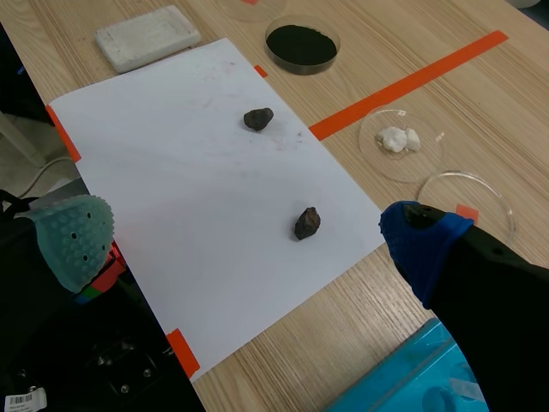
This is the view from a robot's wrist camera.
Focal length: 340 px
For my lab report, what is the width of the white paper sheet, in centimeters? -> 21.2
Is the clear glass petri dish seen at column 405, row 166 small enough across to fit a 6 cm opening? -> No
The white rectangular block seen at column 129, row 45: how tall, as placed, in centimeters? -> 1.5
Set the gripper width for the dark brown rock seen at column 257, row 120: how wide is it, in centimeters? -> 2.8
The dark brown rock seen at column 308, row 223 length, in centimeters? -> 3.0
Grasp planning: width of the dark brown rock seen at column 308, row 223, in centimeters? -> 1.8
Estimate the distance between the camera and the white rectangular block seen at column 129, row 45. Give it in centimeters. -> 36.6
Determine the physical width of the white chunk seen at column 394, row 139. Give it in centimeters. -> 2.6
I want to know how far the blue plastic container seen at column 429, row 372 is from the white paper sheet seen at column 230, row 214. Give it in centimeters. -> 20.2
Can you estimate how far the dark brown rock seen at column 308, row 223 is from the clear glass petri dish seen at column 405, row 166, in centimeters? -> 13.1
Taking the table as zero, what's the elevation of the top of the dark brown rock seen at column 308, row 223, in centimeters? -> 2.1
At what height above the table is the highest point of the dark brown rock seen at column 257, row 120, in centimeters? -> 1.8
